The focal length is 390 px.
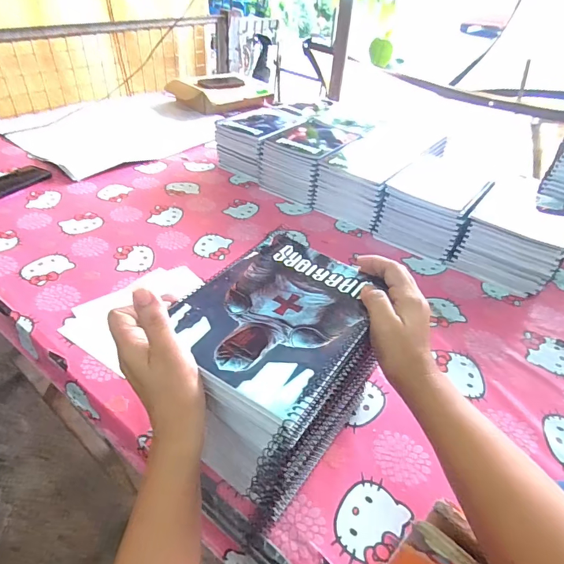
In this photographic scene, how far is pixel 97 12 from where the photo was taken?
4.773 ft

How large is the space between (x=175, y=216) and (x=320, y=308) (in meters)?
0.59

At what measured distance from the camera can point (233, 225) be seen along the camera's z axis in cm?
84.6

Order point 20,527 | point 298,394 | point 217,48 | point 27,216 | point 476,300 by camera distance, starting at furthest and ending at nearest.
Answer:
1. point 217,48
2. point 20,527
3. point 27,216
4. point 476,300
5. point 298,394

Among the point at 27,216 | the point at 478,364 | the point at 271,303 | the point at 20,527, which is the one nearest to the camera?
the point at 271,303

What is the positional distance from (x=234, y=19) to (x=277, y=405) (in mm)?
1959

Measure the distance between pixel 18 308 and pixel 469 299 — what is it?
751 mm

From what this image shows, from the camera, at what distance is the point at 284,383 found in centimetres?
29.7

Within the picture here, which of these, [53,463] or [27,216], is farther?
[53,463]

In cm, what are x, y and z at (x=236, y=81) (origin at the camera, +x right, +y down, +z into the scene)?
(-17.1, -75.9, 148.9)

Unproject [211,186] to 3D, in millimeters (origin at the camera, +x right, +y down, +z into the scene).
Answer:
(-176, -240, 987)

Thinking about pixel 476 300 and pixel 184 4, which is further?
pixel 184 4

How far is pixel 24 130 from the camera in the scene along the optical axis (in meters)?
1.15

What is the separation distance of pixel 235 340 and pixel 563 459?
1.472 ft

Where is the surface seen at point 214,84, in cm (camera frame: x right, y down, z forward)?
(-24.6, -71.6, 142.9)

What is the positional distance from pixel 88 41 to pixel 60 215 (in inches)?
35.40

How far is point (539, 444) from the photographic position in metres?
0.50

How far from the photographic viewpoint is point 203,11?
1.90 metres

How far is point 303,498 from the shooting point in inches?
16.73

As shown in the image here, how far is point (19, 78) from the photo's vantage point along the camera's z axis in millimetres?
1237

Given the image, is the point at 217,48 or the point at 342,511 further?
the point at 217,48

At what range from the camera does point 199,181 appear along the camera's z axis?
1007 mm

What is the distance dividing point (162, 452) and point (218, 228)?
0.59 metres
